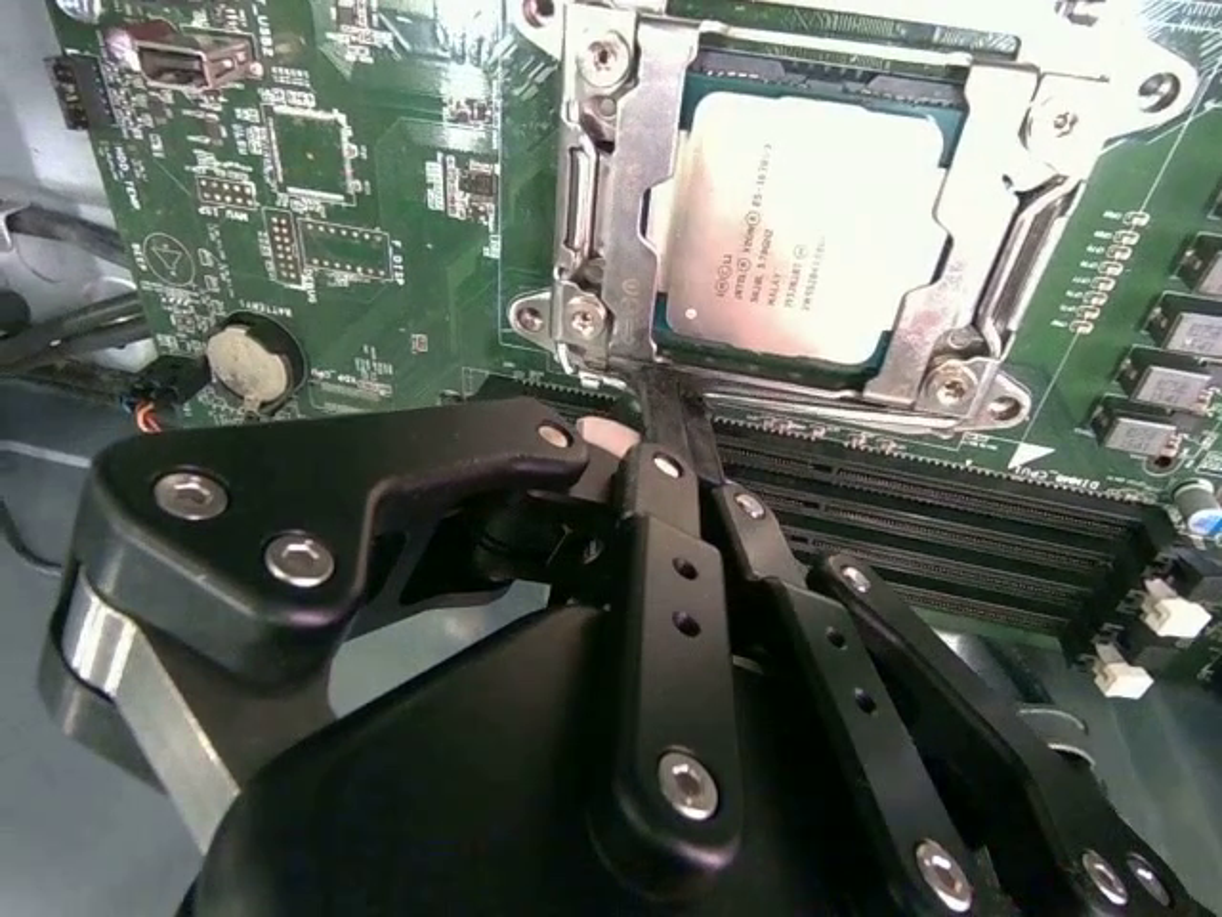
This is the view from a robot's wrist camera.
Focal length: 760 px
If you cropped inward from the right edge of this photo, which would be cut off first, the coin battery at pixel (251, 362) or the cpu?
Options: the coin battery | the cpu
the cpu
Taking horizontal pixel position as a number rising toward the right, does the coin battery at pixel (251, 362) score lower than the cpu?
Options: yes | no
yes
If you index the photo as a matrix with rows counted from the top, does the coin battery at pixel (251, 362) sit in a later row than the cpu?
Options: yes | no
yes
